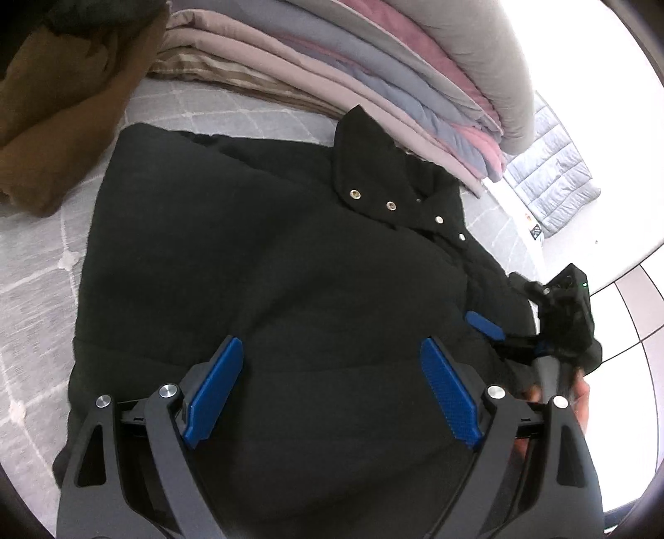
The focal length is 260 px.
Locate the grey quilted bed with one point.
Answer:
(37, 290)

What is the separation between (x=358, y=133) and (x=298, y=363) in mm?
294

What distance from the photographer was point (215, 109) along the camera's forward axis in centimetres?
24.6

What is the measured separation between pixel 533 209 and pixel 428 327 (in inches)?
64.29

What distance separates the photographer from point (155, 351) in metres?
0.104

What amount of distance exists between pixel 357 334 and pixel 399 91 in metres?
0.425

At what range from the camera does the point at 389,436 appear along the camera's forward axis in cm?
14.9

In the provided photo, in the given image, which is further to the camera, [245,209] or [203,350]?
[245,209]

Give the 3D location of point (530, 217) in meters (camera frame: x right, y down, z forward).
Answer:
(1.186, -0.308, 1.141)

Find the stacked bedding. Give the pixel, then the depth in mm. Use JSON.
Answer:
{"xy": [374, 75], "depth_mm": 334}

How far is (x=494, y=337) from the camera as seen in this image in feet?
0.868

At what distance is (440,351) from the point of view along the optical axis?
100mm

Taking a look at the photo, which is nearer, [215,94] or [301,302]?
[301,302]

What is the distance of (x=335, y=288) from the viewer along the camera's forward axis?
0.184 metres

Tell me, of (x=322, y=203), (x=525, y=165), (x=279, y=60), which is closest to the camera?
(x=322, y=203)

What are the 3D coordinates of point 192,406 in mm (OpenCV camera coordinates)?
(-44, 44, 65)

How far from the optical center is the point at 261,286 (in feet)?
0.500

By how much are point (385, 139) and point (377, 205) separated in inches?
5.05

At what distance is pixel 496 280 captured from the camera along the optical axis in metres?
0.364
